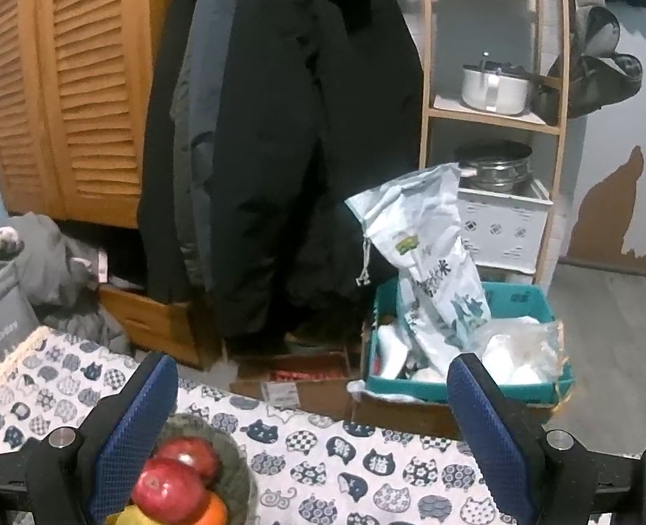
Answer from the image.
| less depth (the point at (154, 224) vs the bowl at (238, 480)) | The bowl at (238, 480). |
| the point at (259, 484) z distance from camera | 40 cm. |
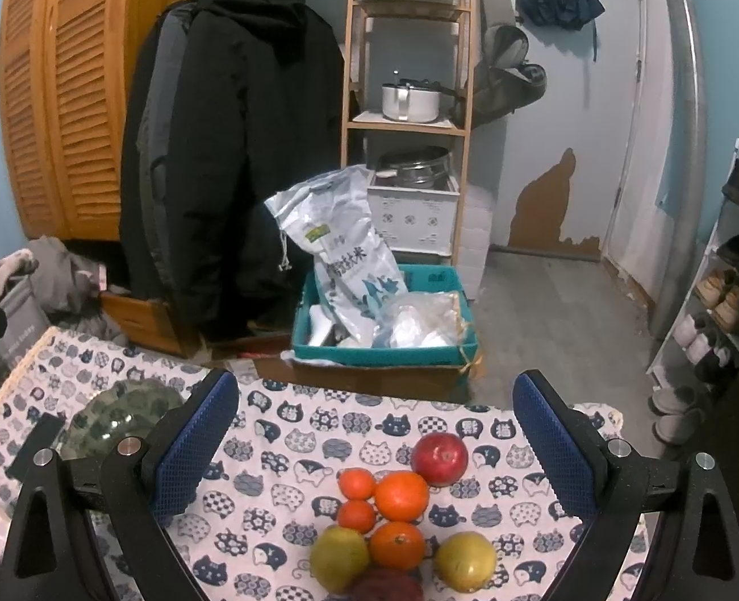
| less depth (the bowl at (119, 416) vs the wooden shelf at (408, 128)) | The bowl. |
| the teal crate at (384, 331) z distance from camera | 68 cm. |
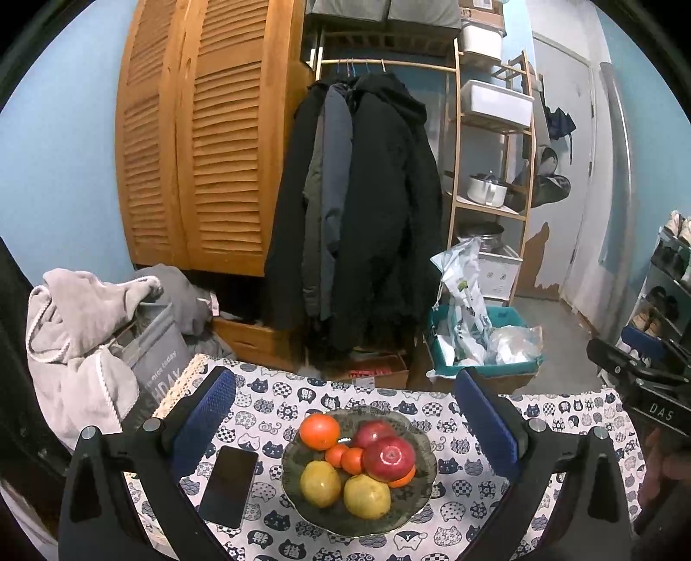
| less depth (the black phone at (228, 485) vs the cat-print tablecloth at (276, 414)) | The black phone. |
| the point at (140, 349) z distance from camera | 43 cm. |
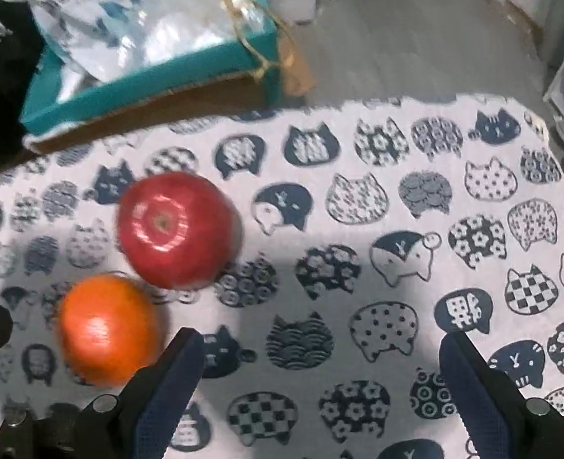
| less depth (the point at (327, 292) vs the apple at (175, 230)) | The apple at (175, 230). |
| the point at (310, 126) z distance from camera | 24 cm. |
